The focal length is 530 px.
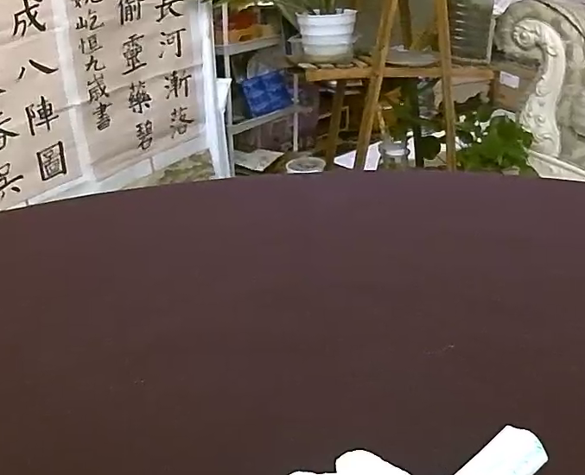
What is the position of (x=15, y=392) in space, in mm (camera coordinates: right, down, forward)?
(-122, 59, 200)

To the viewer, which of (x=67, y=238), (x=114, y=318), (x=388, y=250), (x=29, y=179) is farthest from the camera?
(x=29, y=179)

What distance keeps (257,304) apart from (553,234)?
18.6cm

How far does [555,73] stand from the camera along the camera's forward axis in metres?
1.495

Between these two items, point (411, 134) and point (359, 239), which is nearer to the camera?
point (359, 239)

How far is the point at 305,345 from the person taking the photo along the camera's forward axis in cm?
21.7

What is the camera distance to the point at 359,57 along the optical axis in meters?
1.353

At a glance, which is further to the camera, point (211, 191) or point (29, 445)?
point (211, 191)

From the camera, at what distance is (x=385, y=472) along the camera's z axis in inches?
3.93

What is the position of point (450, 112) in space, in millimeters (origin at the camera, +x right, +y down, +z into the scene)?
(425, -364, 1412)

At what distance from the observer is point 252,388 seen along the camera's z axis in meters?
0.197

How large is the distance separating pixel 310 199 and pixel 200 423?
0.595 ft

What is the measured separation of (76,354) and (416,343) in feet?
0.490

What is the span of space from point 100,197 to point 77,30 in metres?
0.750

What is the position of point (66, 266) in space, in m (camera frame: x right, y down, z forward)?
(-0.129, 0.011, 0.284)

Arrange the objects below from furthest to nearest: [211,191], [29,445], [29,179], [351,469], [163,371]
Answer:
[29,179] > [211,191] > [163,371] > [29,445] > [351,469]

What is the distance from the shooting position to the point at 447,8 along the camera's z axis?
51.80 inches

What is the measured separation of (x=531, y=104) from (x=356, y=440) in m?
1.697

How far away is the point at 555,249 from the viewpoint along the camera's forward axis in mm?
283

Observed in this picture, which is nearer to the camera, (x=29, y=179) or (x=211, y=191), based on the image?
(x=211, y=191)

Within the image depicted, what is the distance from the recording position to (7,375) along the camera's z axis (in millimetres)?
209

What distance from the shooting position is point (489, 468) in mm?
146

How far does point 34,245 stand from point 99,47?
0.810 meters
